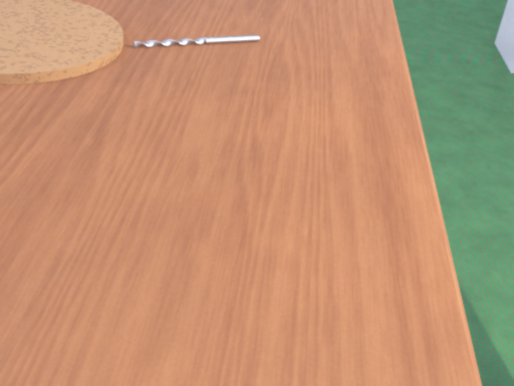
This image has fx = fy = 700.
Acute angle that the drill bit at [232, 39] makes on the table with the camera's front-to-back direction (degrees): 61 deg
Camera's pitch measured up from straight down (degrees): 58 deg
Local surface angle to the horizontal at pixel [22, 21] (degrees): 0 deg
